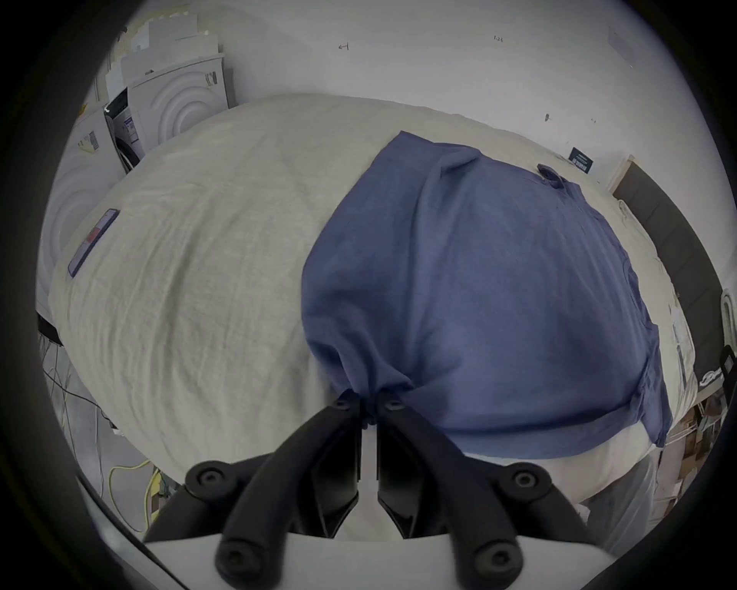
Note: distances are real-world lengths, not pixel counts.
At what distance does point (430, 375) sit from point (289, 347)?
9.4 cm

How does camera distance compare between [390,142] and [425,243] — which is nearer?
[425,243]

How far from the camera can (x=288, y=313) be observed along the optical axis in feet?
0.477

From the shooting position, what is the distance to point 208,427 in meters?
0.098

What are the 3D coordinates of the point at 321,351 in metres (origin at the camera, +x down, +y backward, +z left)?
(0.034, -0.129, 0.029)

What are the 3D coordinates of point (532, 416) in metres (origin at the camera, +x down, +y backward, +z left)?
(0.091, -0.118, -0.124)

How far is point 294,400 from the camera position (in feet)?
0.383

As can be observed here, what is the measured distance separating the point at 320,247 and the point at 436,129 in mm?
489

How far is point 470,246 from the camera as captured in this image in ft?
0.621

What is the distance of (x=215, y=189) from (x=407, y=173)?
25.3 cm

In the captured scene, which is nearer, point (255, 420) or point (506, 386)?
point (255, 420)

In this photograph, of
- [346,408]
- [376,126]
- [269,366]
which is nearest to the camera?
[346,408]

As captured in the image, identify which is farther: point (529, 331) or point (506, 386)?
point (529, 331)

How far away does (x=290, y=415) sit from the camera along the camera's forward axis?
0.112 meters

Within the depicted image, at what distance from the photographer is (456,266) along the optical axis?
0.577 ft

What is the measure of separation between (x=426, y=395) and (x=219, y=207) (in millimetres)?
277

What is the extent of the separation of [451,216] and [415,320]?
12.3 cm

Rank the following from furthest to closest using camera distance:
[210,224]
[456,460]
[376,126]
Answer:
[376,126], [210,224], [456,460]

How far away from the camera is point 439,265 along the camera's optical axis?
0.173 metres

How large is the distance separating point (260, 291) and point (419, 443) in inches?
5.66

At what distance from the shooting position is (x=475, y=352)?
13.9 centimetres

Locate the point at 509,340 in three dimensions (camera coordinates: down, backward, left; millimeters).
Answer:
(35, -147, -112)

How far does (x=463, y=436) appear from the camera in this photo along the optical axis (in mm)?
115
